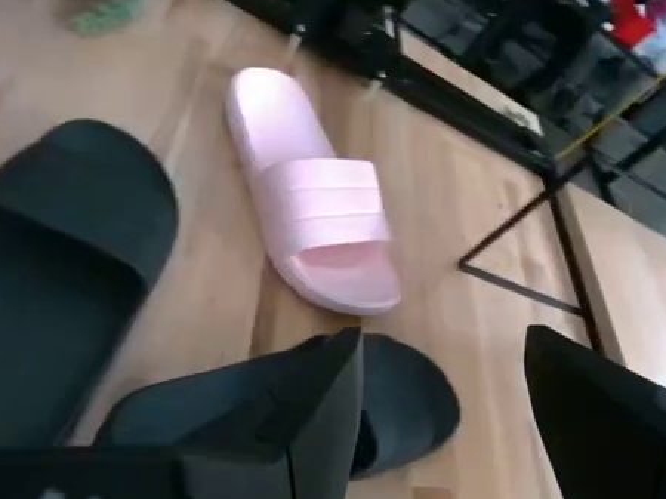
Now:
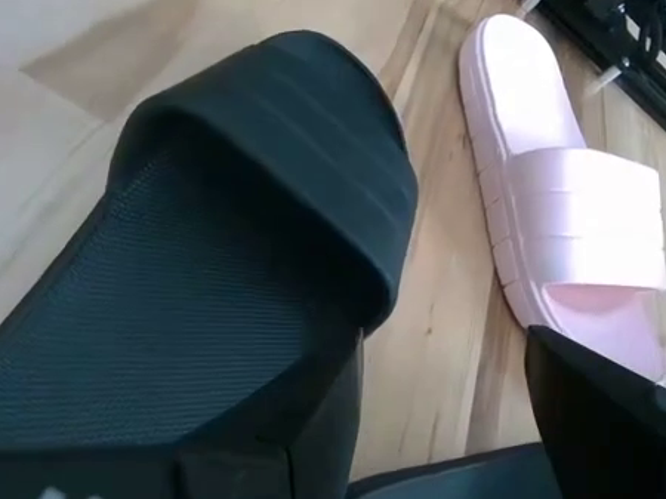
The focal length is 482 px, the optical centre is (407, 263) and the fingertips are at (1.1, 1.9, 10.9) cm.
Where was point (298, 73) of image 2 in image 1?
[73, 159]
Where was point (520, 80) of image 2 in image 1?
[269, 115]
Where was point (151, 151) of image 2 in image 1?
out of view
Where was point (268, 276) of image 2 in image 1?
[67, 286]
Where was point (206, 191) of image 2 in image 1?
[16, 240]
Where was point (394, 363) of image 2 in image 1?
[185, 325]
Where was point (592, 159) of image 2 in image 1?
[312, 164]
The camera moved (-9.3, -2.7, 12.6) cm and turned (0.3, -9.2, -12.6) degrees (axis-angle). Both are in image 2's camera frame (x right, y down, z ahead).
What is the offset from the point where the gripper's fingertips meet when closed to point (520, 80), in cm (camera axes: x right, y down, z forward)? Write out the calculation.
Match in image 1: (269, 115)
Lens distortion: small
With the camera's turn undone = (269, 115) rotated by (-0.3, 9.2, 12.6) degrees = (383, 104)
Shift in x = 383 − 520 = -137 px
Pixels from centre = 383 − 407 = -24 px
Depth = (focal length × move right − pixels from centre × move ahead) / shift = (482 × (-9.3) − (-24) × 12.6) / (-137) = (-4482.6 − (-302.4)) / (-137) = -4180.2 / (-137) = 30.5 cm
Right of the camera = (x − centre x) × depth / focal length = (520 − 407) × 30.5 / 482 = 7.2 cm
Down from the camera = (y − centre y) × depth / focal length = (80 − 263) × 30.5 / 482 = -11.6 cm
From the fingertips = (right, down, depth) − fingertips = (7.2, -11.6, 30.5) − (1.1, 1.9, 10.9) = (6.1, -13.5, 19.6) cm
Between the fingers? no
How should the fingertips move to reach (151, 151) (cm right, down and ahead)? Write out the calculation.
Match in image 1: out of view, so can't triangulate
Depth ≈ 14.8 cm
Right of the camera = (x − centre x) × depth / focal length = (151 − 407) × 14.8 / 482 = -7.9 cm
Down from the camera = (y − centre y) × depth / focal length = (151 − 263) × 14.8 / 482 = -3.4 cm
From the fingertips = (right, down, depth) − fingertips = (-7.9, -3.4, 14.8) − (1.1, 1.9, 10.9) = (-9.0, -5.3, 3.9) cm
Between the fingers? no
